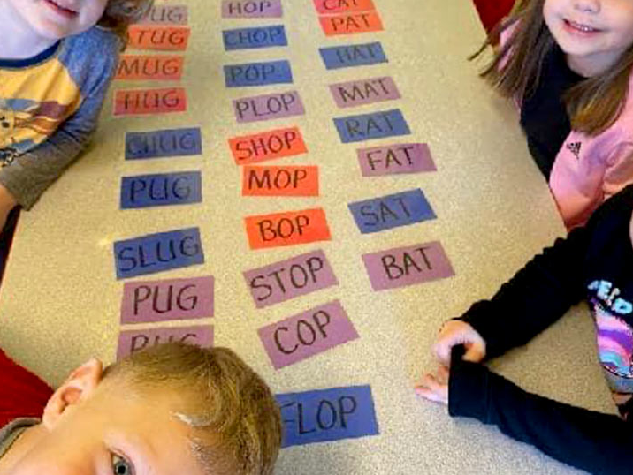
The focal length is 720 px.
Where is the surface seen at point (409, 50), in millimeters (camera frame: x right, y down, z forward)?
(159, -319, 1222)

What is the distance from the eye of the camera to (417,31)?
4.14 feet

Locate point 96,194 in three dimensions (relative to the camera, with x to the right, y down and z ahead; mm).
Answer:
(-296, -58, 964)

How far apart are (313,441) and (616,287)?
1.33 feet

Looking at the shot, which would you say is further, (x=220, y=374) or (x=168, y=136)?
(x=168, y=136)

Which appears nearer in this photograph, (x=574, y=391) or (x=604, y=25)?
(x=574, y=391)

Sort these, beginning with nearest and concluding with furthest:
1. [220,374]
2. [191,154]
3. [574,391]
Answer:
[220,374]
[574,391]
[191,154]

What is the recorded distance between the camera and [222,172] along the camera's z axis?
39.4 inches

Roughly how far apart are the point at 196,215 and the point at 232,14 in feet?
1.58

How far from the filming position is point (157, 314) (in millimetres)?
842

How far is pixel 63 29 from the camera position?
38.7 inches

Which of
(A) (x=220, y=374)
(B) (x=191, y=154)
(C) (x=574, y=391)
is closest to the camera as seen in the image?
(A) (x=220, y=374)

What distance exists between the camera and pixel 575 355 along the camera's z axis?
842mm

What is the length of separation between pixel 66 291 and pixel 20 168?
23 cm

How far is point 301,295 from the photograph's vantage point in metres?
0.88

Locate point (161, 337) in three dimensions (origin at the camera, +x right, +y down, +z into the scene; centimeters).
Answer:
(-18, 11, 82)

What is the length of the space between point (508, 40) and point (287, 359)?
70cm

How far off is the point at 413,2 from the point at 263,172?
21.0 inches

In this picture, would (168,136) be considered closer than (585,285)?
No

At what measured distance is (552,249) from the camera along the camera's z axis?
89 cm

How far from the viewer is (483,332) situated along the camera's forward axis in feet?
2.68

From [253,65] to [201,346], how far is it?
552 mm

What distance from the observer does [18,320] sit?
823 millimetres
